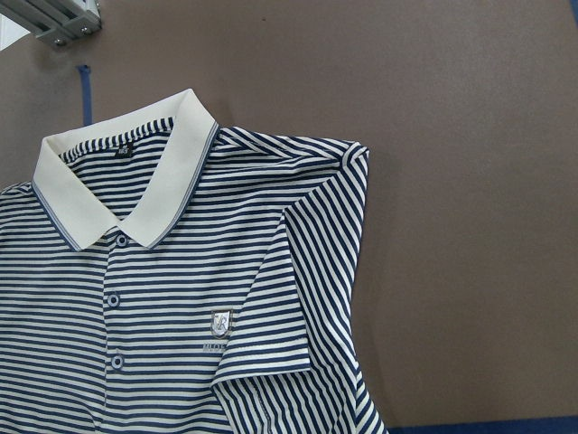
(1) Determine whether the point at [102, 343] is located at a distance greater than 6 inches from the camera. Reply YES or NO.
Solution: YES.
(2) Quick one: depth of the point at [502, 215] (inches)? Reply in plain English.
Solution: 10.5 inches, roughly.
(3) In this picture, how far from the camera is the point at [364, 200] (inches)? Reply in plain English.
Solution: That's 11.3 inches.
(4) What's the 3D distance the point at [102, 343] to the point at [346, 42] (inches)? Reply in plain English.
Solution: My estimate is 12.2 inches.
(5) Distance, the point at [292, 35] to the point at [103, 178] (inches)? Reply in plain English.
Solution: Best guess: 8.0 inches.
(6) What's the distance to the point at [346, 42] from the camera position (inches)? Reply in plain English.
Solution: Estimated at 12.6 inches.
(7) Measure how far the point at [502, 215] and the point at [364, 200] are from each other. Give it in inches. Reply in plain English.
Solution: Approximately 3.5 inches.
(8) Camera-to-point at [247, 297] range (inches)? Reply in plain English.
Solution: Depth: 11.9 inches.
